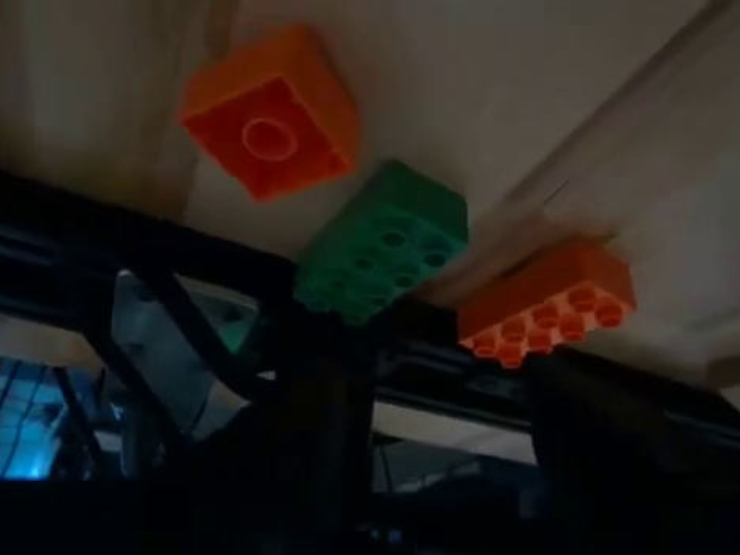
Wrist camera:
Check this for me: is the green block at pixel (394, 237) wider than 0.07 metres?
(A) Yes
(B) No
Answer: (B)
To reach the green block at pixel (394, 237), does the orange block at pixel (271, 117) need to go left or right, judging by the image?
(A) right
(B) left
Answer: (A)
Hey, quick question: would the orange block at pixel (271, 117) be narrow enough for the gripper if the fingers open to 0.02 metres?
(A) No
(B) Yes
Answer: (A)
